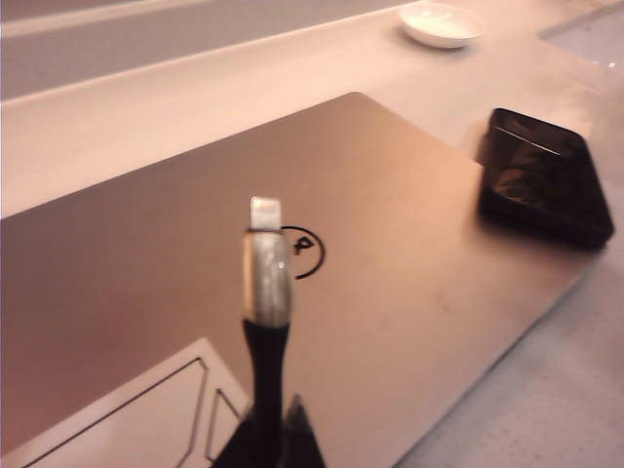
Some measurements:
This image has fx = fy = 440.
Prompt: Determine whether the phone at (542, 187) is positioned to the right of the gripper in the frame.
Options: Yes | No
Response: Yes

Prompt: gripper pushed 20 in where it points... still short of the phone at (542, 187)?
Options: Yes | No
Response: No

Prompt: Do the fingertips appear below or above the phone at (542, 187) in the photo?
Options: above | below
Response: below

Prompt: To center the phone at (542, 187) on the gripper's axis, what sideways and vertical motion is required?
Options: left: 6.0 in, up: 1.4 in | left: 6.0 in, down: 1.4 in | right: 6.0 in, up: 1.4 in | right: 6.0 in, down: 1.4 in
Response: right: 6.0 in, down: 1.4 in

